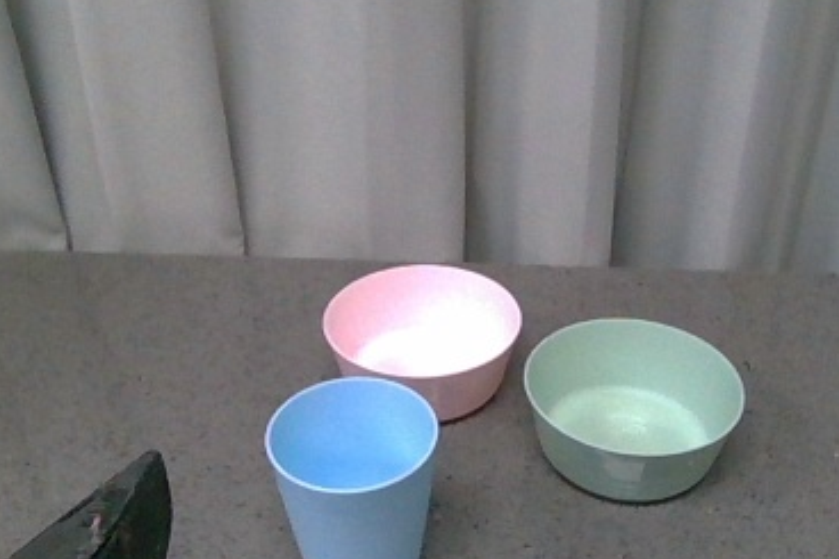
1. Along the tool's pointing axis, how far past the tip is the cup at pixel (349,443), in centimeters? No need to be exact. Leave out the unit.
27
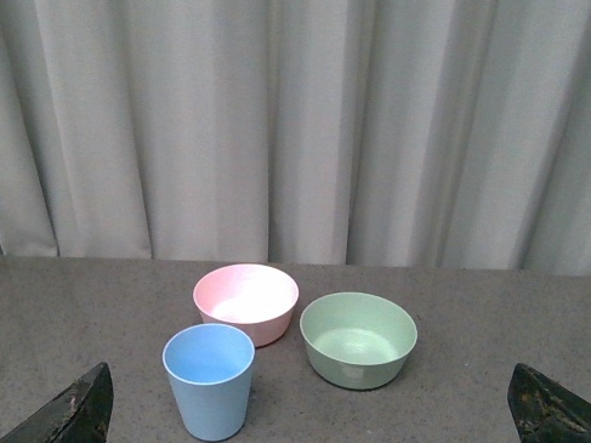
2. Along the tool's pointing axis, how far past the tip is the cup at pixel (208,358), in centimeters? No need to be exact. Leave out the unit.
27
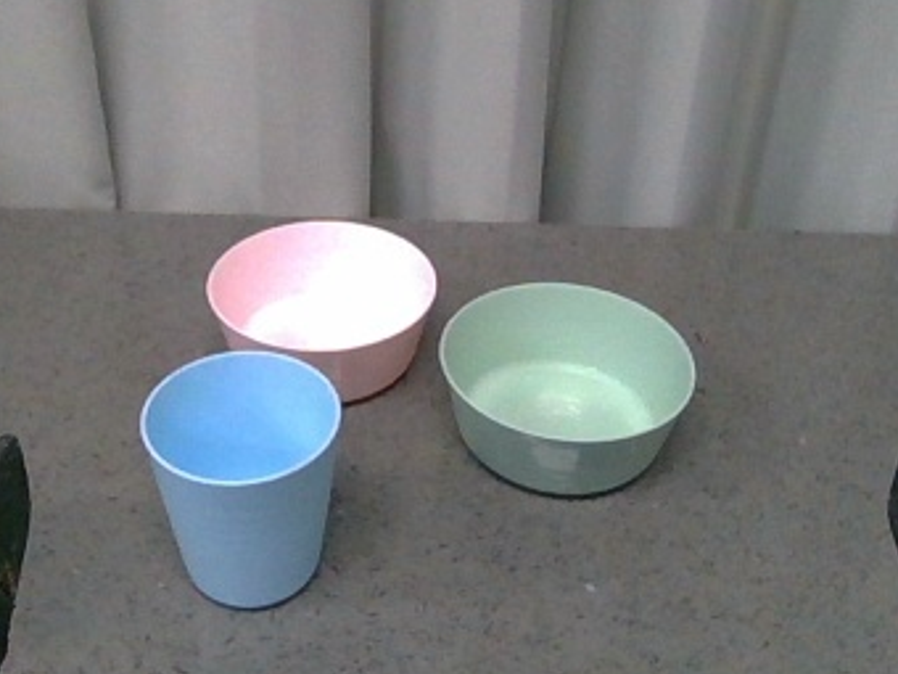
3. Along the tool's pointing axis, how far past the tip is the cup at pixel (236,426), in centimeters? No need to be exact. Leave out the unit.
27
